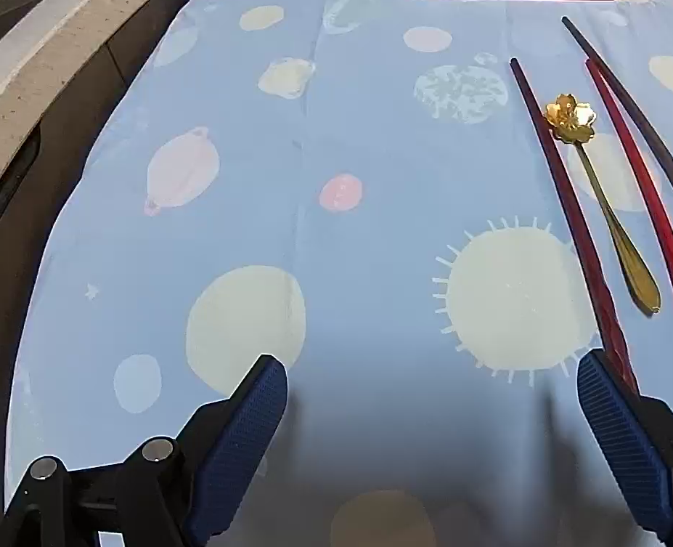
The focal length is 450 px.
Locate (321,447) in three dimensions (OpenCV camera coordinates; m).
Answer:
(-0.007, 0.059, 0.145)

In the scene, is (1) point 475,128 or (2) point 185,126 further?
(2) point 185,126

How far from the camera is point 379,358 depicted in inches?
6.17

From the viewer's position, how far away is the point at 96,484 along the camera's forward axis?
0.256 feet

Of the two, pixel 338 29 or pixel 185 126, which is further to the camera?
pixel 338 29

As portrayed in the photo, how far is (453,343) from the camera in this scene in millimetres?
154

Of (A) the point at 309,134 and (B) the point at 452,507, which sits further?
(A) the point at 309,134

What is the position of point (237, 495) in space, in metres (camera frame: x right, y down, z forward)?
(-0.024, 0.049, 0.090)

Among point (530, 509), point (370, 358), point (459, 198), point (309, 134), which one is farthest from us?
point (309, 134)

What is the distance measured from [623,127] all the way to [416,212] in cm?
12.4

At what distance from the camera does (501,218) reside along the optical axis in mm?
175

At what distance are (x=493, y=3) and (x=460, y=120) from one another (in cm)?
13.6

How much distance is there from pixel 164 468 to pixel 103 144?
0.754 ft

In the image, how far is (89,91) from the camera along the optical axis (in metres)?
0.297

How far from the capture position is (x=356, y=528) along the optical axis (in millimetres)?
129

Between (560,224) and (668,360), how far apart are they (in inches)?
2.89

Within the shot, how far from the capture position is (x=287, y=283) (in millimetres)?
177

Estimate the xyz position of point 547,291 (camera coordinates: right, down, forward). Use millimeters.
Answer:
(79, 8, 156)

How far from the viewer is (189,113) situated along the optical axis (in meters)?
0.239

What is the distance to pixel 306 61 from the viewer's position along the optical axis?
246mm

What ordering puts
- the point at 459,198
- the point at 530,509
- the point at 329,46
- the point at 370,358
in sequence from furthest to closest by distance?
1. the point at 329,46
2. the point at 459,198
3. the point at 370,358
4. the point at 530,509

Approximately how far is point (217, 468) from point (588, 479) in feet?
0.382

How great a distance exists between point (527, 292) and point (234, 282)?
0.382 ft
